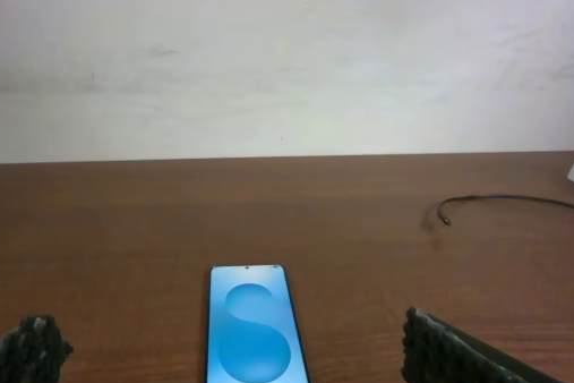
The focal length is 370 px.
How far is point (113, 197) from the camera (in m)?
0.511
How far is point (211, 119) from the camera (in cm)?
59.5
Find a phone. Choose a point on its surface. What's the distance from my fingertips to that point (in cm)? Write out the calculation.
Where the fingertips would meet: pixel (232, 334), depth ≈ 9.5 cm
Phone: pixel (256, 373), depth ≈ 27.0 cm
Forward = object depth − fingertip depth = 27.0 − 9.5 = 17.5 cm
Right of the fingertips ≈ 1.6 cm
Down from the fingertips ≈ 9.1 cm
Straight-line distance = √(forward² + right² + down²) = √(17.5² + 1.6² + 9.1²) = 19.8 cm
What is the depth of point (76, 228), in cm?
44.4
